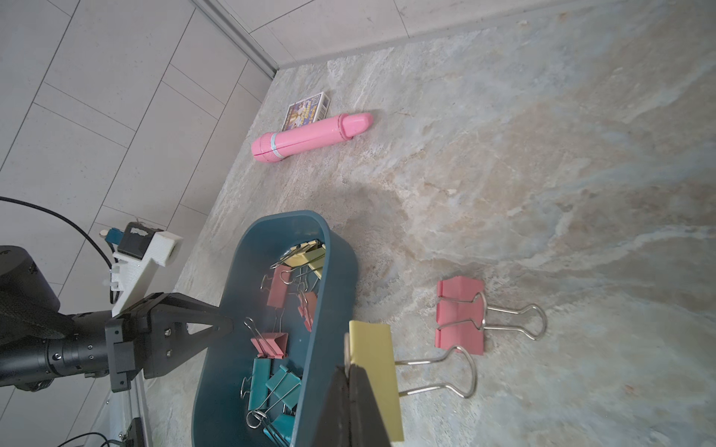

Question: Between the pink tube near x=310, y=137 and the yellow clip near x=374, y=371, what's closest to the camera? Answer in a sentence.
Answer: The yellow clip is nearer the lens.

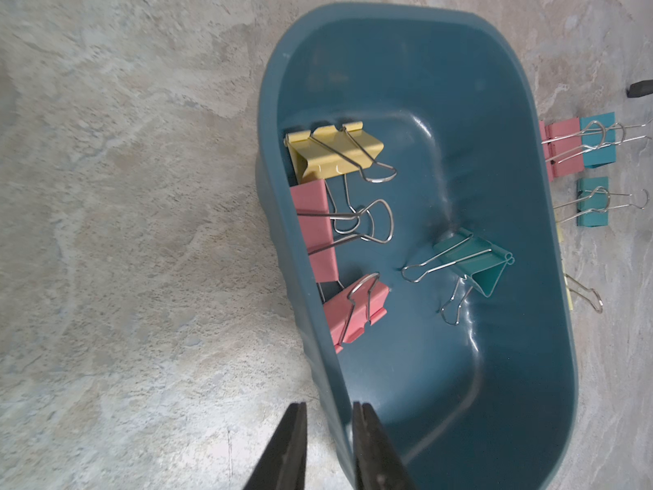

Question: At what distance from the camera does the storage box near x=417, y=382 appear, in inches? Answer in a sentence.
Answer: The storage box near x=417, y=382 sits about 7.9in away.

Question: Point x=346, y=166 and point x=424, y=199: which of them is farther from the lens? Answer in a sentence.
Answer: Point x=424, y=199, it's more distant.

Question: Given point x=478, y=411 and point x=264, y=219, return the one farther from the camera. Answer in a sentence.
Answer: Point x=478, y=411 is the more distant one.

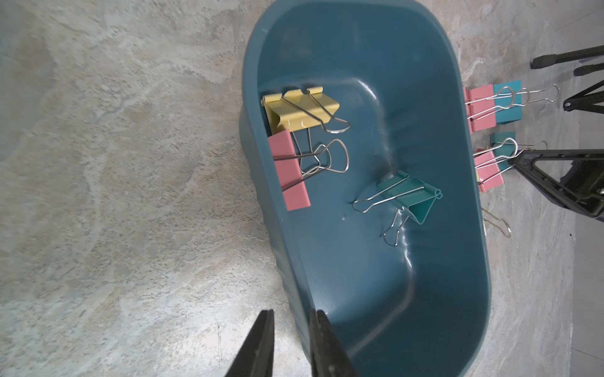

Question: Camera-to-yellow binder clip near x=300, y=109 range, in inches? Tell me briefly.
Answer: Depth: 6.1in.

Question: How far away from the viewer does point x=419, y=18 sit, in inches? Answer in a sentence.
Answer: That's 5.5in.

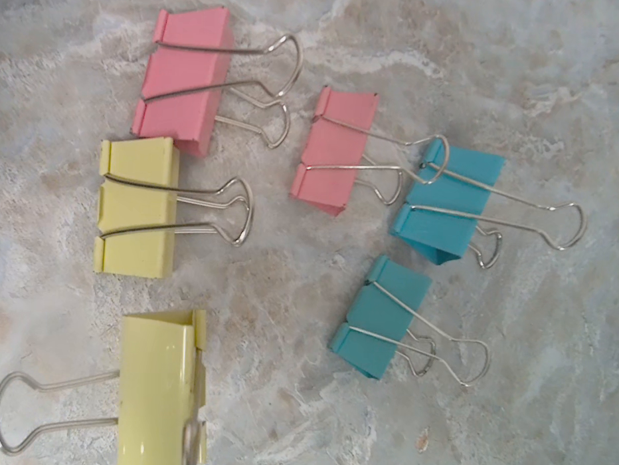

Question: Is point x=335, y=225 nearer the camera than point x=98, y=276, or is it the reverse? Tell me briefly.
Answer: Point x=98, y=276.

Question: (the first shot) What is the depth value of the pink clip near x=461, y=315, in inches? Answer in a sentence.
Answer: It's roughly 7.0in from the lens.

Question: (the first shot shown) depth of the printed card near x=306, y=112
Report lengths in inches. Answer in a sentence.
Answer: It's 15.9in away.

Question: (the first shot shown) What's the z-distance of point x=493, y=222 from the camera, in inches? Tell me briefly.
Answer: 8.0in.

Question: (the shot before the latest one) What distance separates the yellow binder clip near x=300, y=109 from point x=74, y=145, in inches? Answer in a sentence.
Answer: I'd say 5.1in.

